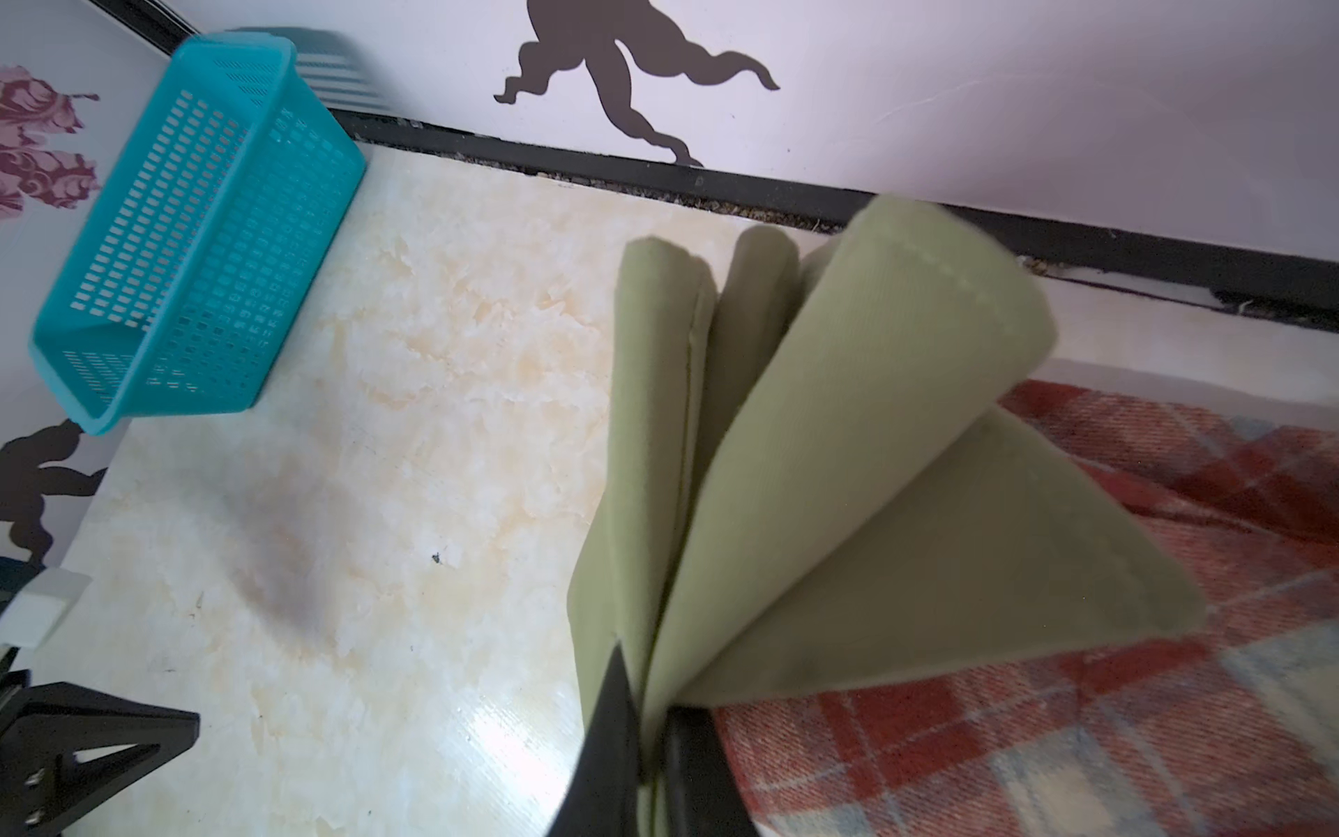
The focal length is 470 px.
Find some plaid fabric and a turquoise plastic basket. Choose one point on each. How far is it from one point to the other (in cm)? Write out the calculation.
Plaid fabric: pixel (1160, 736), depth: about 16.4 cm
Turquoise plastic basket: pixel (202, 245), depth: about 38.5 cm
Gap across the image: about 59.7 cm
Depth gap = 38.5 - 16.4 = 22.1 cm
Straight-line distance = sqrt(gap across the image^2 + depth gap^2) = sqrt(59.7^2 + 22.1^2) = 63.7 cm
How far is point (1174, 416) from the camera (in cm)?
18.6
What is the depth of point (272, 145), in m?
0.408
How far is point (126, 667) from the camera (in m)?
0.462
